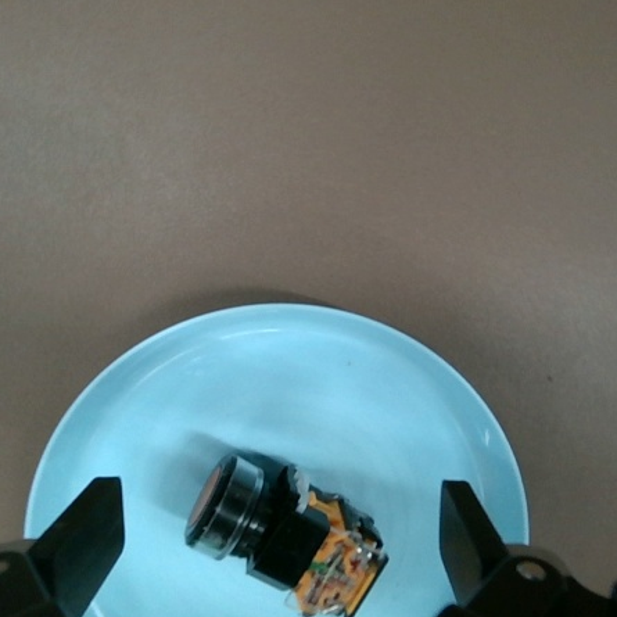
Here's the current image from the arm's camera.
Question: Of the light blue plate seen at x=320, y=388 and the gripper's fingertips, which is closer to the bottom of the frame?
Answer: The gripper's fingertips are nearer the bottom of the frame than the light blue plate seen at x=320, y=388.

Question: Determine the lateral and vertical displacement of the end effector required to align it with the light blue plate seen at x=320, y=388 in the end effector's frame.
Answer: Roughly 13 millimetres right and 26 millimetres up.

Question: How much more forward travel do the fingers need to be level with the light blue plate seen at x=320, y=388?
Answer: Approx. 47 millimetres.

